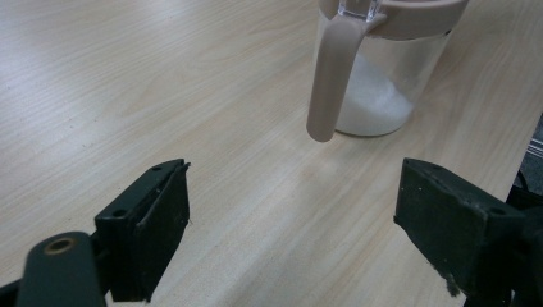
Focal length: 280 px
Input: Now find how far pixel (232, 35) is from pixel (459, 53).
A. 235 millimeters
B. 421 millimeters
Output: A
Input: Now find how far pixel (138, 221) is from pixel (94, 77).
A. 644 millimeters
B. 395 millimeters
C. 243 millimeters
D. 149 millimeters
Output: C
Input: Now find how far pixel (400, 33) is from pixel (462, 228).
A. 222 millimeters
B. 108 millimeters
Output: B
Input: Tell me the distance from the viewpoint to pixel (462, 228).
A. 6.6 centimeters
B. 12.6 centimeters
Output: A
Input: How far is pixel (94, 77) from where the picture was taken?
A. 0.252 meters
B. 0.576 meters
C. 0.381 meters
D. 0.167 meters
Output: A
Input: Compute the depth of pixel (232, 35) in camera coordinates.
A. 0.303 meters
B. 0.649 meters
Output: A
